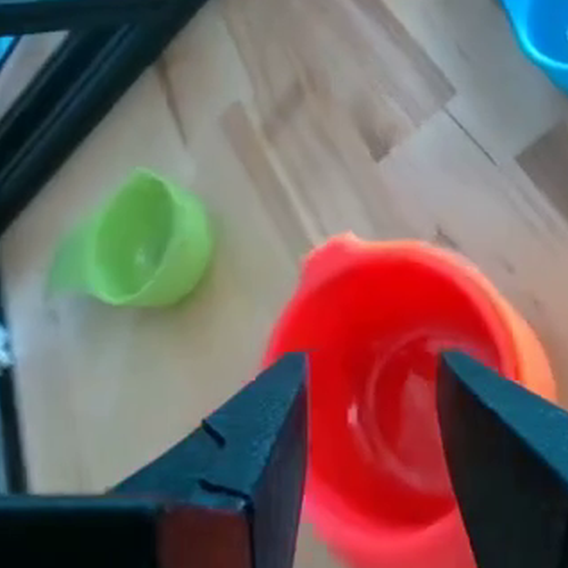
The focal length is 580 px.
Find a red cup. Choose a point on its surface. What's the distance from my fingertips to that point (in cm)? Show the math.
Where the fingertips would meet: at (379, 374), depth ≈ 10.9 cm
Red cup: at (393, 397), depth ≈ 19.3 cm
Ahead = object depth - fingertip depth = 19.3 - 10.9 = 8.4 cm
Right of the fingertips ≈ 1.3 cm
Down from the fingertips ≈ 2.2 cm
Straight-line distance = √(ahead² + right² + down²) = √(8.4² + 1.3² + 2.2²) = 8.8 cm
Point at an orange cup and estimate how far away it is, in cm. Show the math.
Position in the image: (526, 354)
Opposite edges: (341, 558), (455, 253)
Apparent span = √((455 - 341)² + (558 - 253)²) = 326 px
True span ≈ 8.5 cm
Distance = focal length × true span / apparent span = 580 × 8.5 / 326 = 15.1 cm
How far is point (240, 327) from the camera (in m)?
0.271
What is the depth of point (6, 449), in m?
0.359
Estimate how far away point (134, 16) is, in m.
0.345
